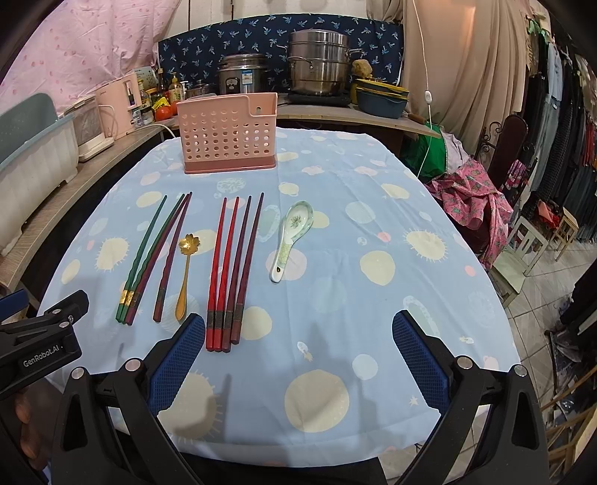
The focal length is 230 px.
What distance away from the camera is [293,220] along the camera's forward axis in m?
0.303

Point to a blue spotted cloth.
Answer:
(372, 261)

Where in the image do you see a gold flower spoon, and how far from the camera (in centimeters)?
(185, 272), 24.4 centimeters

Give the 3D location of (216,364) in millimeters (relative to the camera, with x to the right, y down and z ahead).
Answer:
(-72, 99, 175)

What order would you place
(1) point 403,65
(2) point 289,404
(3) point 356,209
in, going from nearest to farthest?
(2) point 289,404 → (3) point 356,209 → (1) point 403,65

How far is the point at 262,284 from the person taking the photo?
0.240m

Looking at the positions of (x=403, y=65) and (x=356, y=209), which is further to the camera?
(x=403, y=65)

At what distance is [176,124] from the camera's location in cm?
72.1

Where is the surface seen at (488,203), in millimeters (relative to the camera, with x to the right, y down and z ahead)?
(850, -214, 768)

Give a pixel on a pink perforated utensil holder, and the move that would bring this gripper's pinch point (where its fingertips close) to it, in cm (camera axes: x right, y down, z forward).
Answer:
(228, 136), offset (-13.2, -24.5, 24.1)

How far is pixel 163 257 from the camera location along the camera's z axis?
0.849 feet

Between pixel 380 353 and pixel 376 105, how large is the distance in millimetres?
928

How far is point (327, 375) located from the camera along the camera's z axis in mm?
174

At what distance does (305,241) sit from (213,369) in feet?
0.597

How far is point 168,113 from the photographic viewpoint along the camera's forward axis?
30.60 inches

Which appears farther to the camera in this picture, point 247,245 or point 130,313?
point 247,245

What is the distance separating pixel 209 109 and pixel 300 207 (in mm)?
247

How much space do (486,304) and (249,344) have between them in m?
0.292

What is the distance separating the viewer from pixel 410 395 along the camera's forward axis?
0.158 m

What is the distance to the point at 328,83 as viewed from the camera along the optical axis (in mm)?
807

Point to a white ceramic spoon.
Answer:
(291, 239)
